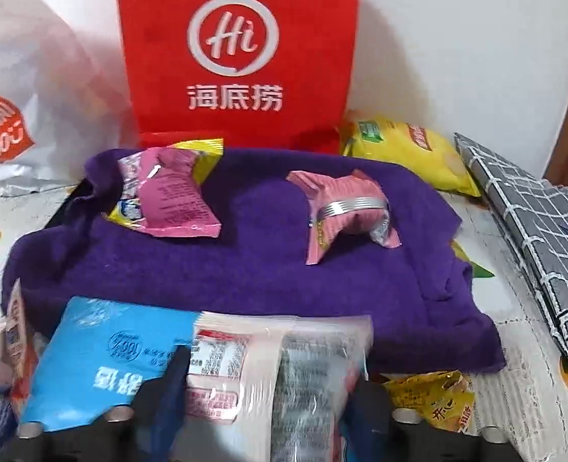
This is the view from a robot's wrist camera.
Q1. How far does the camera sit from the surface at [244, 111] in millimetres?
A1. 300

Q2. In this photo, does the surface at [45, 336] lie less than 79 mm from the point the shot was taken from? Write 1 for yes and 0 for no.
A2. 0

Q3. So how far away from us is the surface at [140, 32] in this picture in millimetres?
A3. 241

